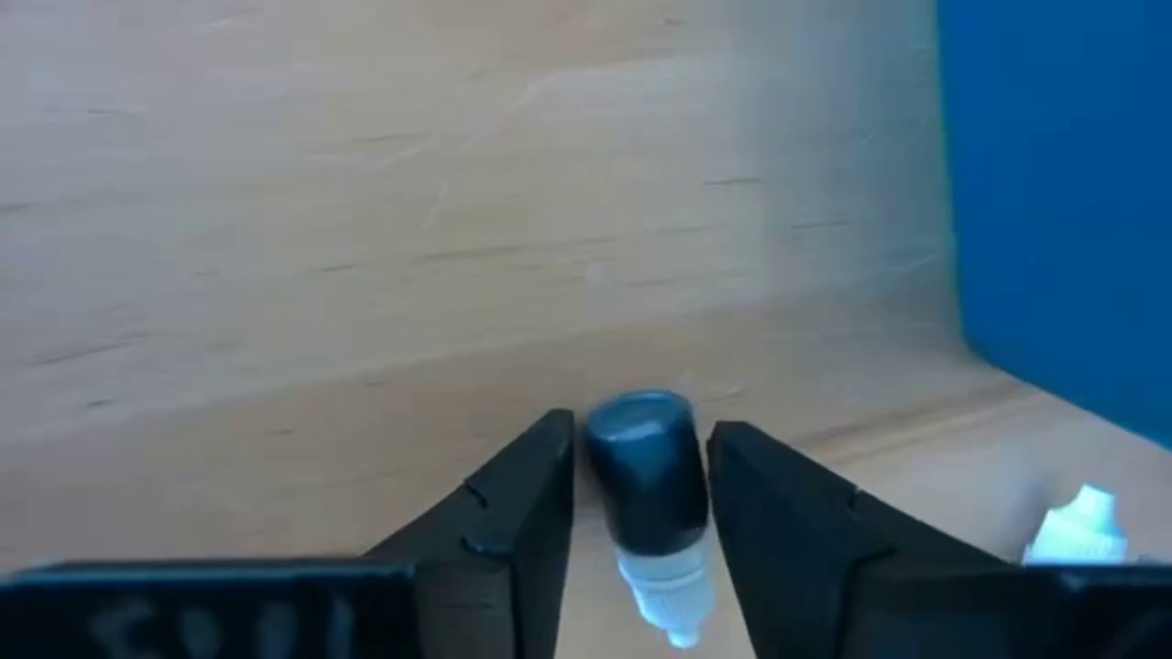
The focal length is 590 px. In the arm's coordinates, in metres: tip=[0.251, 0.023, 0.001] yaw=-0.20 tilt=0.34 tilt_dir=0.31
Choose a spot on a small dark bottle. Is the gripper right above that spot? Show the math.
Small dark bottle: at (645, 480)
Where the gripper would land: (646, 438)
Error right in the picture ≈ -0.002 m
Error up in the picture ≈ -0.005 m
Picture right, in the arm's axes = (cos(yaw), sin(yaw)) = (cos(-0.20), sin(-0.20)) = (0.980, -0.199)
Picture up, in the arm's axes = (-sin(yaw), cos(yaw)) = (0.199, 0.980)
Move = error right × picture right + error up × picture up = -0.002 × (0.980, -0.199) + (-0.005) × (0.199, 0.980) = (-0.003, -0.005) m
Target = tip + move = (0.251, 0.023) + (-0.003, -0.005) = (0.248, 0.018) m
Length of the move = √((-0.003)² + (-0.005)²) = 0.006 m
Lined up (within 0.02 m)? 0.006 < 0.02, so yes
